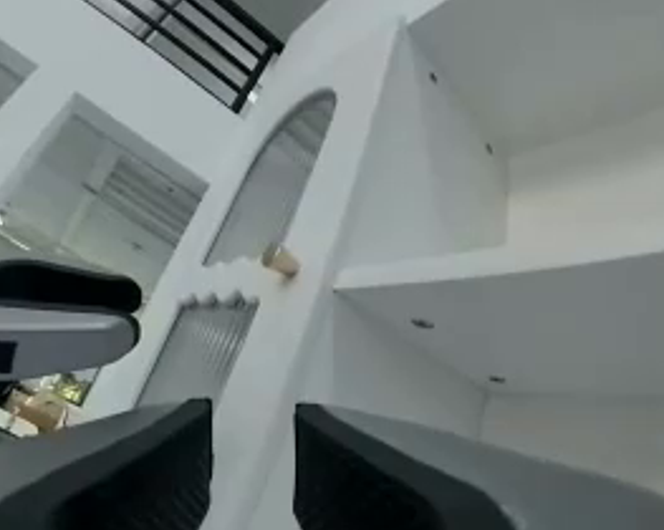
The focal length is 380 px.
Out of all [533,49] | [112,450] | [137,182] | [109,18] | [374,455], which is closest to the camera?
[112,450]

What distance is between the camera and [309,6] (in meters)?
3.196

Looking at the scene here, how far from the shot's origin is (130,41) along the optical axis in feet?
4.771

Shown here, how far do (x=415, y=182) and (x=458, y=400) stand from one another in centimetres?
19.7

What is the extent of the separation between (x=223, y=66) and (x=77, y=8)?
0.941 meters

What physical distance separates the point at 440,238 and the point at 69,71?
5.643 ft

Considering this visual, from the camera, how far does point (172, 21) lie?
1901 mm

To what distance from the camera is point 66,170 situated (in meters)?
2.170

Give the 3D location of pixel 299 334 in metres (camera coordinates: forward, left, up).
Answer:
(0.231, 0.019, -0.042)

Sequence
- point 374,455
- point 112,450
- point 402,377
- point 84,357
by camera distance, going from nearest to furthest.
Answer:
point 112,450 < point 374,455 < point 84,357 < point 402,377

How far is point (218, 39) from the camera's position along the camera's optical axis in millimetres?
2079

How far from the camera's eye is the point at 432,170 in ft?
1.173

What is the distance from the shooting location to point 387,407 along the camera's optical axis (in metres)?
0.275

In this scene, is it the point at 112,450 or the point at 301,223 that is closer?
the point at 112,450

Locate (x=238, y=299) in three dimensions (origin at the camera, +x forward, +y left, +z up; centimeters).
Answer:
(32.1, 7.9, -3.0)

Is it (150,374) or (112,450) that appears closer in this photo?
(112,450)

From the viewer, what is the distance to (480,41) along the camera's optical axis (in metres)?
0.368

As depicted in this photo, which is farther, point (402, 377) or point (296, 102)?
point (296, 102)

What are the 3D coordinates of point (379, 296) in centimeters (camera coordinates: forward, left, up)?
(23.8, -3.0, -1.9)

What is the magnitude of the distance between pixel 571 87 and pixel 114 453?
0.502 meters

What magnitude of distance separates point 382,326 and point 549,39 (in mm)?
339

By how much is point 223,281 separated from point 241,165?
9.33 inches

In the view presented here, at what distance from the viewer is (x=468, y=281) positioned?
0.192 metres
